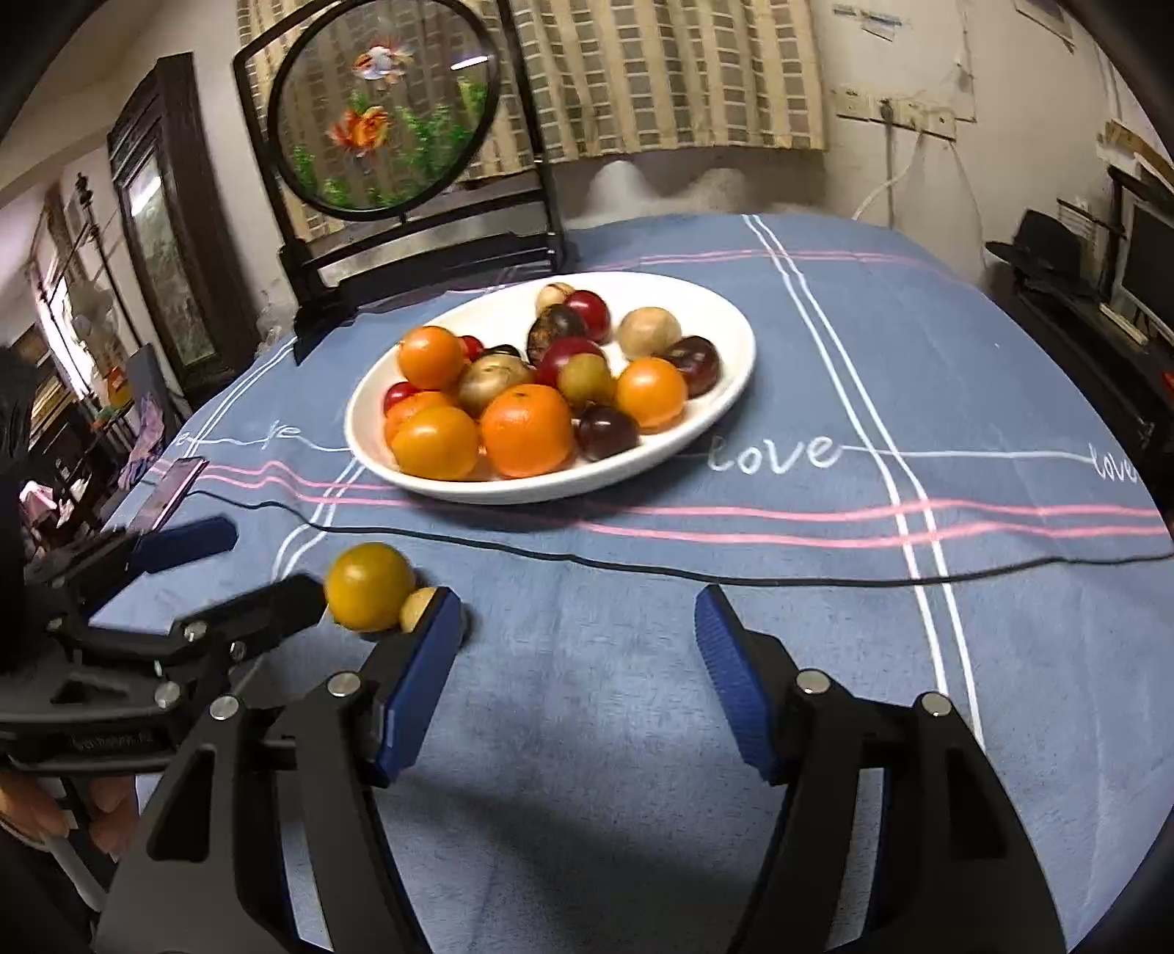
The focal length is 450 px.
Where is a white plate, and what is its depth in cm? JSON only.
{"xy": [499, 316], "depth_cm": 35.2}
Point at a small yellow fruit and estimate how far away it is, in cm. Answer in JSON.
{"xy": [368, 581], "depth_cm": 16.4}
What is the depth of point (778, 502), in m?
0.181
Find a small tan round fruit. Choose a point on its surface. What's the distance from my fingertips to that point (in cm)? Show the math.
Where the fingertips would meet: at (584, 603), depth: about 12.9 cm
Small tan round fruit: at (650, 329), depth: about 26.4 cm
Ahead = object depth - fingertip depth = 26.4 - 12.9 = 13.5 cm
Right of the fingertips: about 4.1 cm
Down from the fingertips: about -12.8 cm
Straight-line distance = sqrt(ahead^2 + right^2 + down^2) = sqrt(13.5^2 + 4.1^2 + (-12.8)^2) = 19.0 cm
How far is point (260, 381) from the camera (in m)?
0.446
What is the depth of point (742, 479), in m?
0.196
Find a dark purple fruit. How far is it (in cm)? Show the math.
Position in the image: (605, 432)
Opposite edges: (577, 440), (632, 419)
Apparent size = sqrt((632 - 577)^2 + (440 - 419)^2) = 59 px
Actual size: about 2.6 cm
Distance = focal length * actual size / apparent size = 450 * 2.6 / 59 = 19.8 cm
